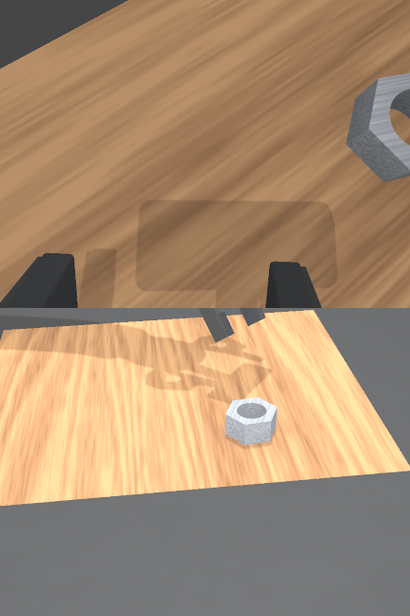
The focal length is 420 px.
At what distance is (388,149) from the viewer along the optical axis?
0.155 m

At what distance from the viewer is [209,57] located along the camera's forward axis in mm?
179

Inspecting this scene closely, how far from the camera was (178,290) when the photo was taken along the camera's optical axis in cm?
15.3

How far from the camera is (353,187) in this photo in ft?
0.560

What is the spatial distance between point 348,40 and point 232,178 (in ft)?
0.282

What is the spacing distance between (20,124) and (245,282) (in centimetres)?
10.4

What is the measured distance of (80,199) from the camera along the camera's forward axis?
158 mm

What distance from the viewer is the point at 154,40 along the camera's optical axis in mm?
179

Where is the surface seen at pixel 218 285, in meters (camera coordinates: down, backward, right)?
(0.048, -0.155, 0.005)

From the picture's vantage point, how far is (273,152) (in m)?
0.171

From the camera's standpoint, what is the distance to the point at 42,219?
0.155 meters

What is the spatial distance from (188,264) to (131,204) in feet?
0.102

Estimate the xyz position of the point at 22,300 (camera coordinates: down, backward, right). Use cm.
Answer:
(3.2, -9.4, -4.0)

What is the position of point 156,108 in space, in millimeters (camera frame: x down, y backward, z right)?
(-18, -171, -19)

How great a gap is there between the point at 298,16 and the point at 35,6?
11.3 centimetres

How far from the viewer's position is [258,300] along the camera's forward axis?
6.10 inches
